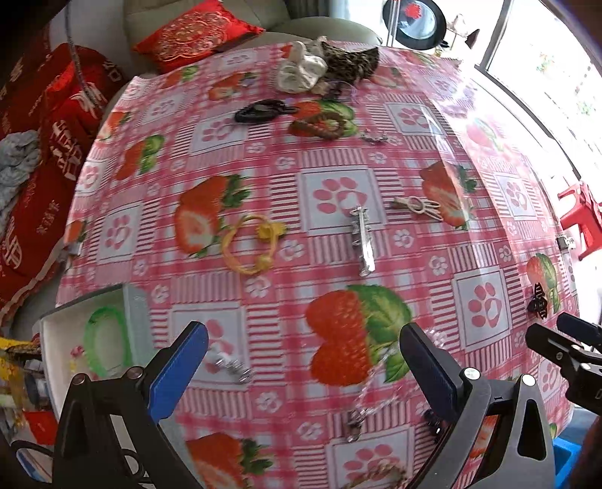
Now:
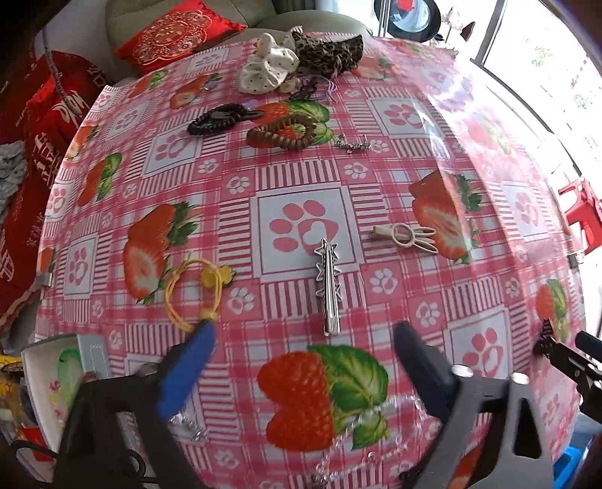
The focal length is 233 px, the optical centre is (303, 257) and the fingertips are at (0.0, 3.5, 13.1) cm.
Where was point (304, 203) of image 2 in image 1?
[340, 179]
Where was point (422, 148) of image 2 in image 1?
[428, 143]
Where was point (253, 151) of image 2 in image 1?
[295, 138]
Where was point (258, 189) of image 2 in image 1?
[302, 167]
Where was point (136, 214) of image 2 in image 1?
[187, 184]
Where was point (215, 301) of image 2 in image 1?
[271, 250]
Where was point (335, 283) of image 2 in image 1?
[368, 236]
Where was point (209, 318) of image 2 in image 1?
[265, 263]
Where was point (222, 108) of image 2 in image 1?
[264, 103]
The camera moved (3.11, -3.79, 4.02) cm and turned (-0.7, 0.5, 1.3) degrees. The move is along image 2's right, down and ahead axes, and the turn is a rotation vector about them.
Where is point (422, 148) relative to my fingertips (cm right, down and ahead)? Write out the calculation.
Match in image 1: (428, 143)
Lens distortion: too large to triangulate
Depth ≈ 18.7 cm
Right of the camera ≈ 11.6 cm
Down from the camera ≈ -10.6 cm
From the fingertips = (right, down, depth) - fingertips = (11.6, -10.6, 18.7) - (0.0, 3.5, 13.1) = (11.6, -14.1, 5.6) cm
If I closed now, would that point be between the fingertips? no
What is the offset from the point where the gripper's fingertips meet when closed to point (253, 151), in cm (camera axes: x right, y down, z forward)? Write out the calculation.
Match in image 1: (295, 138)
Lens distortion: too large to triangulate
Depth ≈ 19.1 cm
Right of the camera ≈ -4.5 cm
Down from the camera ≈ -9.5 cm
From the fingertips = (right, down, depth) - fingertips = (-4.5, -9.5, 19.1) - (0.0, 3.5, 13.1) = (-4.5, -13.0, 6.0) cm
If I closed now, would that point be between the fingertips? no
